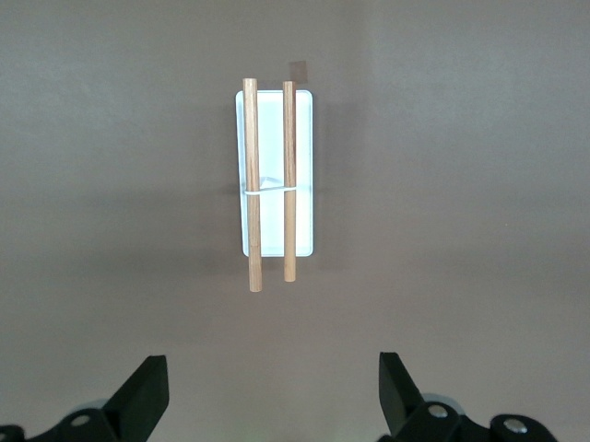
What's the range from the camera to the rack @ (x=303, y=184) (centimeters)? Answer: It's 51.6 cm away.
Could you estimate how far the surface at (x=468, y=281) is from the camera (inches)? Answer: The surface at (x=468, y=281) sits about 22.3 in away.
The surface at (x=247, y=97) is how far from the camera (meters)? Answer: Close to 0.365 m.
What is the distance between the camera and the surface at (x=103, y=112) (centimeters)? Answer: Somewhere near 50.1 cm.
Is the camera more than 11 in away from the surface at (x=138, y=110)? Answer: Yes.
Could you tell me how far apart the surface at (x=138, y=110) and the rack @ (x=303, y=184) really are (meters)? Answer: Close to 0.255 m.
